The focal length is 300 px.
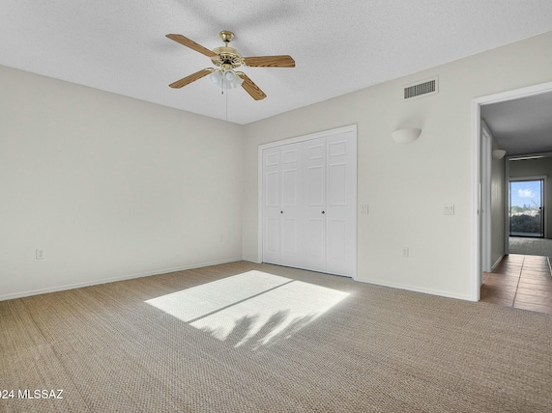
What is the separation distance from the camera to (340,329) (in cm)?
253

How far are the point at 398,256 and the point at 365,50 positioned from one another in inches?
96.6

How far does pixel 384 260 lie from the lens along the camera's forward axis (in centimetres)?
391

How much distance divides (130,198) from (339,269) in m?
3.27

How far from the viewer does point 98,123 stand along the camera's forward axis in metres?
4.19

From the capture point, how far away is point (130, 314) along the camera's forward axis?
3004 millimetres

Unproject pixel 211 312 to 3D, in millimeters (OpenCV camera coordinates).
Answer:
(-643, 1058, 3020)

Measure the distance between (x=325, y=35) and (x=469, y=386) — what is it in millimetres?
2960

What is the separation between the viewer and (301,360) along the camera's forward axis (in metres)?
2.03

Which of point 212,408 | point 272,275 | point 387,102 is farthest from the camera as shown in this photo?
point 272,275

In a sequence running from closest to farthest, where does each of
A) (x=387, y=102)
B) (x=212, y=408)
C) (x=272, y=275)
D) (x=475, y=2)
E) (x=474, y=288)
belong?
(x=212, y=408)
(x=475, y=2)
(x=474, y=288)
(x=387, y=102)
(x=272, y=275)

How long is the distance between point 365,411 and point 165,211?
4153 millimetres

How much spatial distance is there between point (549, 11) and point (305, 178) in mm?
3323

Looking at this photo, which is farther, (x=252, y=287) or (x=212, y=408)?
(x=252, y=287)

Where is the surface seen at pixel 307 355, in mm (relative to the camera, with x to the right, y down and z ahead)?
(227, 1050, 2096)

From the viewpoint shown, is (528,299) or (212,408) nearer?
(212,408)

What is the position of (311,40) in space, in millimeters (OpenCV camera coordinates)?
(350, -1614, 2882)

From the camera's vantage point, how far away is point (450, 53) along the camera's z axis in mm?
3118

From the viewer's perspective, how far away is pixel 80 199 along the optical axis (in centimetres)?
405

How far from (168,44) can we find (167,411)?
10.1ft

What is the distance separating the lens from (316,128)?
15.5 ft

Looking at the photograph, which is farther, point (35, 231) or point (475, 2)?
point (35, 231)

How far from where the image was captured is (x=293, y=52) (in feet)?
10.2
